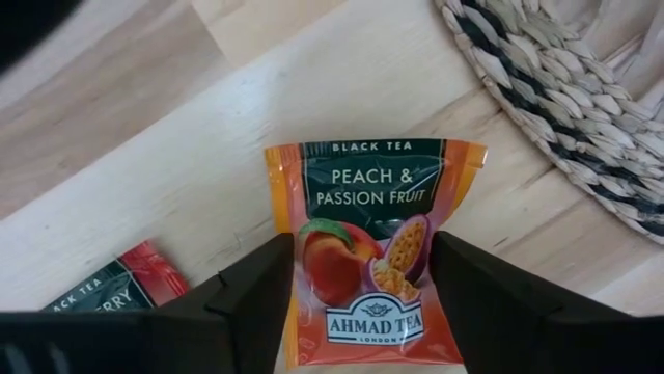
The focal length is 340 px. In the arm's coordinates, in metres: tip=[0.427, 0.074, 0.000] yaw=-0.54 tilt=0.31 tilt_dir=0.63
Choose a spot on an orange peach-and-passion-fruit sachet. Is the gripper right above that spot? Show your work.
Orange peach-and-passion-fruit sachet: pixel (379, 249)
Spot straight below the gripper: (365, 249)
Error right in the picture ≈ 0.002 m
Error up in the picture ≈ 0.003 m
Picture right, in the arm's axes = (cos(yaw), sin(yaw)) = (cos(-0.54), sin(-0.54)) = (0.858, -0.514)
Picture up, in the arm's axes = (-sin(yaw), cos(yaw)) = (0.514, 0.858)
Move = error right × picture right + error up × picture up = 0.002 × (0.858, -0.514) + 0.003 × (0.514, 0.858) = (0.003, 0.002) m
Goal = tip + move = (0.427, 0.074) + (0.003, 0.002) = (0.430, 0.076) m
Length of the move = √(0.003² + 0.002²) = 0.004 m
Lined up (within 0.02 m)? 0.004 < 0.02, so yes
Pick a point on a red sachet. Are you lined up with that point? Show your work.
Red sachet: pixel (131, 281)
Spot straight below the gripper: (365, 249)
Error right in the picture ≈ -0.075 m
Error up in the picture ≈ -0.009 m
Picture right, in the arm's axes = (cos(yaw), sin(yaw)) = (cos(-0.54), sin(-0.54)) = (0.858, -0.514)
Picture up, in the arm's axes = (-sin(yaw), cos(yaw)) = (0.514, 0.858)
Move = error right × picture right + error up × picture up = -0.075 × (0.858, -0.514) + (-0.009) × (0.514, 0.858) = (-0.069, 0.031) m
Goal = tip + move = (0.427, 0.074) + (-0.069, 0.031) = (0.358, 0.105) m
Length of the move = √((-0.069)² + 0.031²) = 0.076 m
Lined up (within 0.02 m)? 0.076 ≥ 0.02, so no
